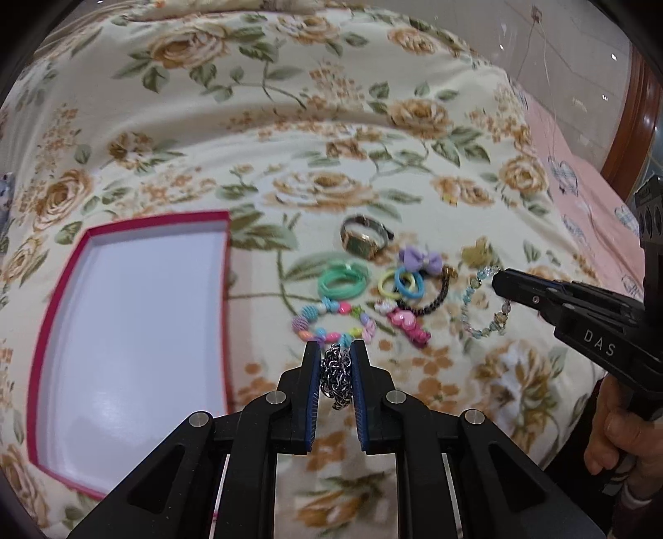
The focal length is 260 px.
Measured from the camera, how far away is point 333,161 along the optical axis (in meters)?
0.42

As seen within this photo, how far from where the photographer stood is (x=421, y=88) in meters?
0.51

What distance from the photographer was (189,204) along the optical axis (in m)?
0.31

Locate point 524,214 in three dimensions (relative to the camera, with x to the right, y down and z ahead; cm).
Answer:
(43.1, -16.0, 45.0)

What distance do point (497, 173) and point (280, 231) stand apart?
594 millimetres

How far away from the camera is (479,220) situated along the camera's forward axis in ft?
1.21

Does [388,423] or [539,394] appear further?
[539,394]

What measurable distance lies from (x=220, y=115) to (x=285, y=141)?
0.504ft

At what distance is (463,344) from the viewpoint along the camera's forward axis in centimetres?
21.3

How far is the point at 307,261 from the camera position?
0.27 metres

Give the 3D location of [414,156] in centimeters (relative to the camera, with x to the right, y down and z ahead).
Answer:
(17.6, -28.3, 49.7)

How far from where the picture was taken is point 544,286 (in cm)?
12.3

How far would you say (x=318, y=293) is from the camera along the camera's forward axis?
9.49 inches

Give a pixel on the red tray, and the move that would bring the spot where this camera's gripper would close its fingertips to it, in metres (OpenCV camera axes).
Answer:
(145, 331), offset (-0.173, 0.009, 0.052)

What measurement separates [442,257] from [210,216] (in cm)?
28.3

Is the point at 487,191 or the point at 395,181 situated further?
the point at 487,191

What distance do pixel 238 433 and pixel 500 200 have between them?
60.4 centimetres

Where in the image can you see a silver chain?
[337,375]

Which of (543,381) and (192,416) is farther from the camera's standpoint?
(543,381)
